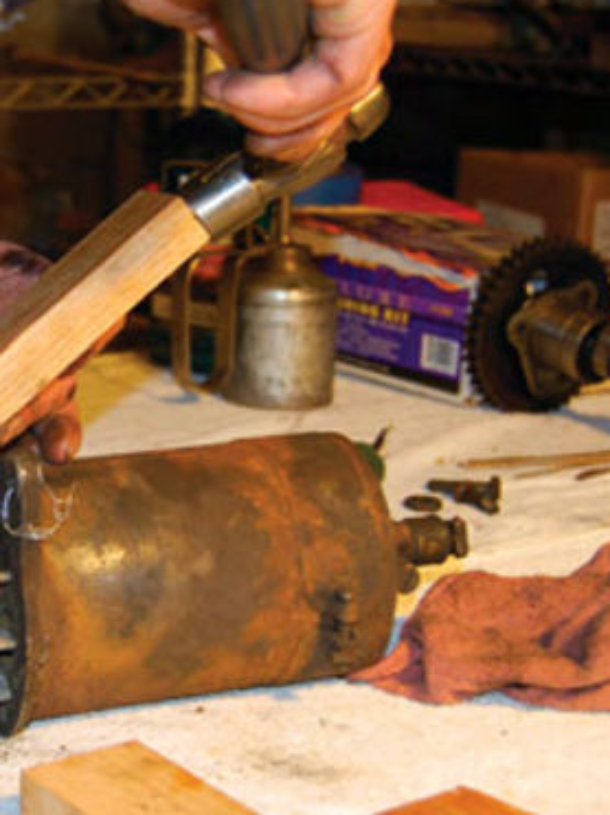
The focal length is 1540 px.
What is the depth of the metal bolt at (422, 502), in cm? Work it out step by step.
Opposite edges: (402, 501), (443, 505)
Physical size ≈ 3.6 cm
Apparent size = sqrt((443 - 402)^2 + (505 - 501)^2) = 41 px
Depth = focal length * physical size / apparent size = 1540 * 3.6 / 41 = 135.2 cm
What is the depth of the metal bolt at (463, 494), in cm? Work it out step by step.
Opposite edges: (425, 488), (502, 485)
Physical size ≈ 7.0 cm
Apparent size = sqrt((502 - 425)^2 + (488 - 485)^2) = 77 px
Depth = focal length * physical size / apparent size = 1540 * 7.0 / 77 = 140.0 cm
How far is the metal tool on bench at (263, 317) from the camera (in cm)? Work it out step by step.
Opposite edges: (285, 197), (285, 411)
Physical size ≈ 23.8 cm
Apparent size = 411 - 197 = 214 px
Depth = focal length * physical size / apparent size = 1540 * 23.8 / 214 = 171.3 cm
